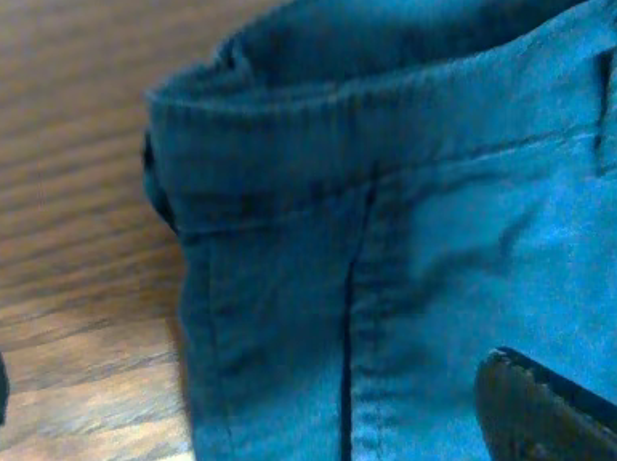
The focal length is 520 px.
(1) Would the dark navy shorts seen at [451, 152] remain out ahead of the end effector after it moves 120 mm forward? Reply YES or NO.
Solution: NO.
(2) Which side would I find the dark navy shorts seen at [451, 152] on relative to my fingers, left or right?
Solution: Right.
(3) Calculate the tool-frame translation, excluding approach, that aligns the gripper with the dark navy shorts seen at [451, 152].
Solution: Right 52 mm, then up 24 mm.
